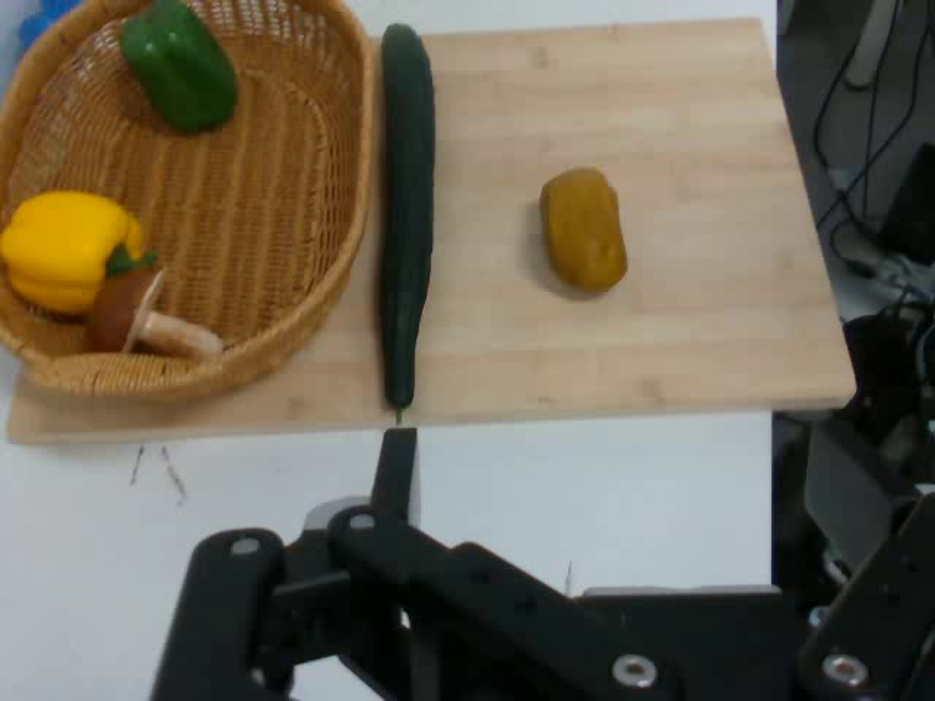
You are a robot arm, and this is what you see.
Question: To crop the green pepper at (180, 64) out of this picture while leaving the yellow-brown potato in, which edge, left or right, should the crop come from? Answer in JSON.
Answer: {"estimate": "left"}

Question: Sweeping your eyes right to left across the picture, which one do you see second, the yellow pepper at (66, 240) or the yellow-brown potato? Answer in JSON.
Answer: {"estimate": "the yellow pepper"}

Question: Would cropping away the right half of the photo leave the part of the wooden cutting board at (719, 320) in it? Answer in JSON.
Answer: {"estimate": "no"}

Question: To centre the yellow pepper at (66, 240) in view, should the wrist camera pan right or left? Answer in JSON.
Answer: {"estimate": "left"}

Question: Suppose the wooden cutting board at (719, 320) gets flicked horizontally so it crosses the whole picture before leaving. Does it go left or right? Answer in JSON.
Answer: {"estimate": "left"}

